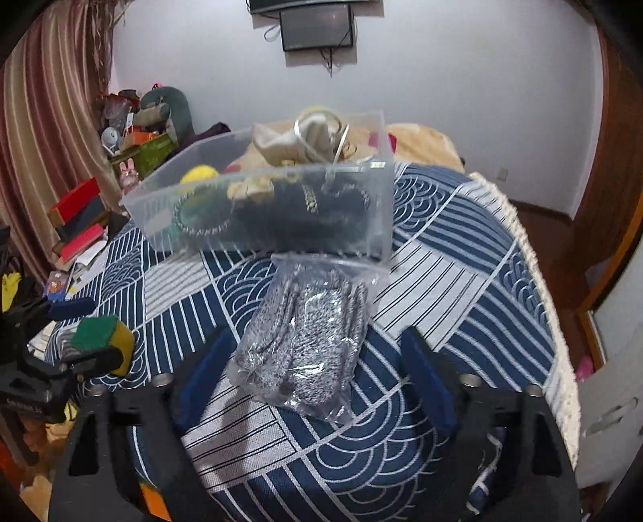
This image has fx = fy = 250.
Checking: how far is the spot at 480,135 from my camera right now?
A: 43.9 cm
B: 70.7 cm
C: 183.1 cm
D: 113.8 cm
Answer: D
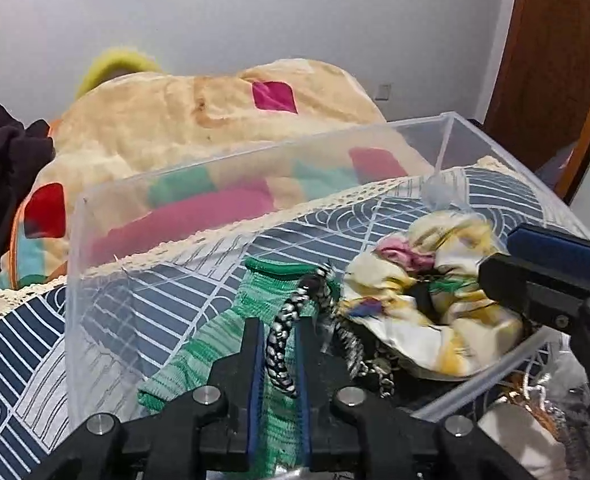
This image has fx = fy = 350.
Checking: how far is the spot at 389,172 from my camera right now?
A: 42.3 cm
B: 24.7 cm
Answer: B
